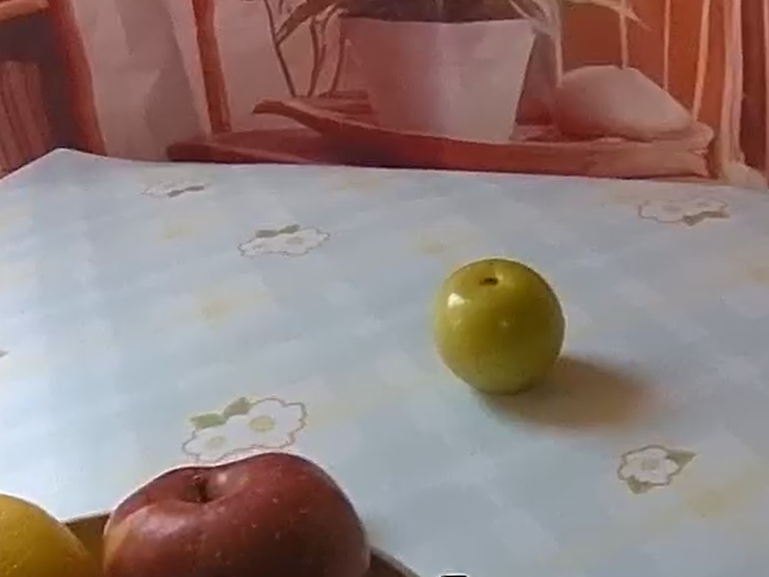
- With the photo rotated by one half turn, is the red apple to the right or left of the green apple-like fruit @ x=499, y=323?
- right
- If someone behind the camera can't find the green apple-like fruit @ x=499, y=323, should I say check to the left or right of the red apple?
- right
- If a sensor reports each object's distance from the lens in meters, which reading would be lower, the green apple-like fruit @ x=499, y=323 or the red apple?
- the red apple
